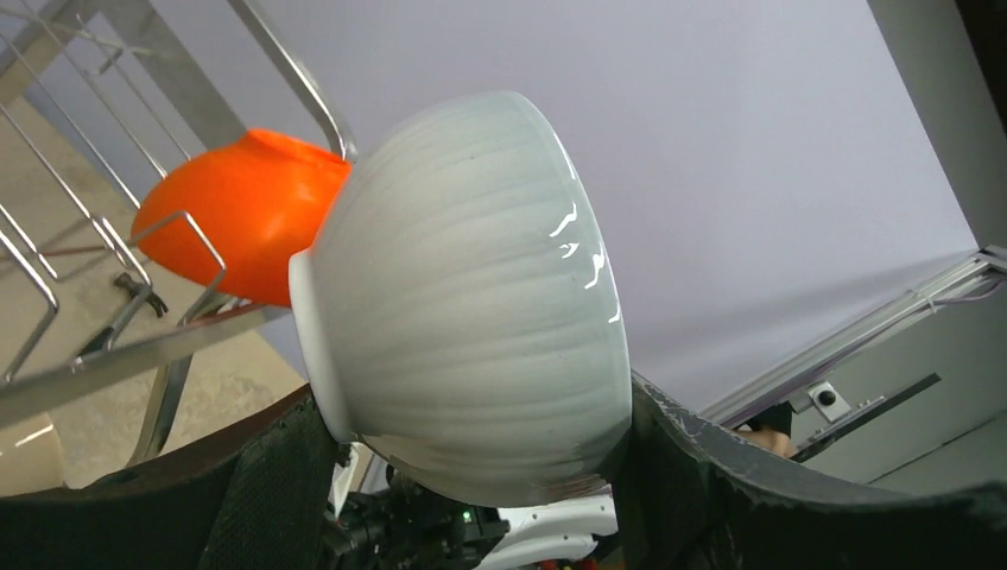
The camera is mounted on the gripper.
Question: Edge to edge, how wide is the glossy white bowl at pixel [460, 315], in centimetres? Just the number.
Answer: 6.8

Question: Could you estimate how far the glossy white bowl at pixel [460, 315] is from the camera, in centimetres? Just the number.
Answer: 9.9

